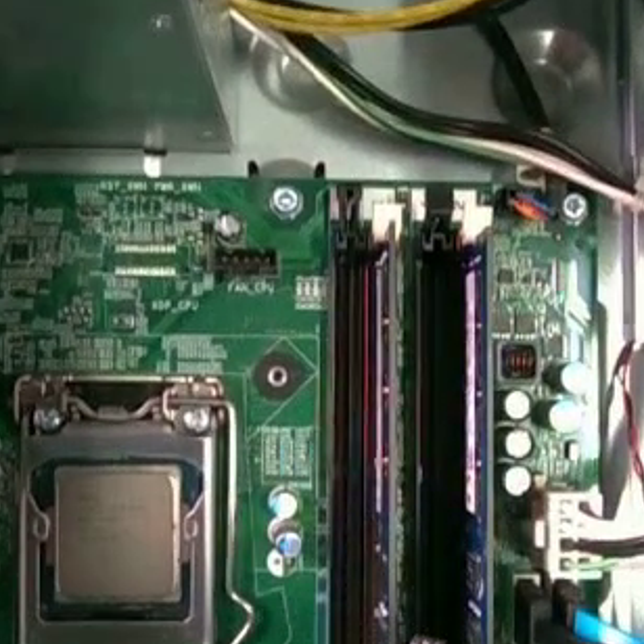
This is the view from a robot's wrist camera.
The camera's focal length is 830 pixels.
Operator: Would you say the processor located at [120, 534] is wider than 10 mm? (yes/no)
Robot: Yes.
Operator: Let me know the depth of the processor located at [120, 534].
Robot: 19.6 cm.
